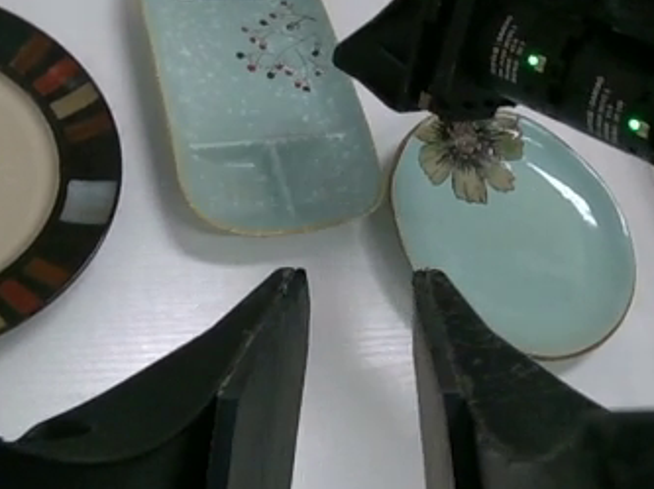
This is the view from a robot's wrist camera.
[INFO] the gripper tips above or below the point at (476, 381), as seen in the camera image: above
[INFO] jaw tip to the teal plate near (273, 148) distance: 35.1 cm
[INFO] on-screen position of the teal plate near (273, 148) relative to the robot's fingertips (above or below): above
